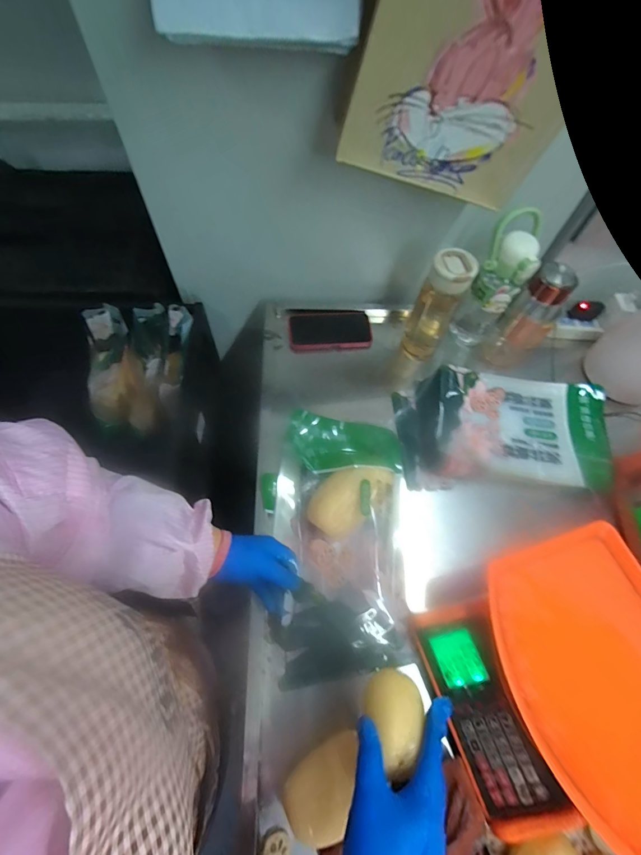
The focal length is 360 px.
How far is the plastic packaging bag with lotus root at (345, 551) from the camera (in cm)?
52.6
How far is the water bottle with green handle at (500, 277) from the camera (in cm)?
67.8
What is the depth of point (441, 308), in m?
0.643
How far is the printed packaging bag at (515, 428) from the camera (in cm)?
65.5
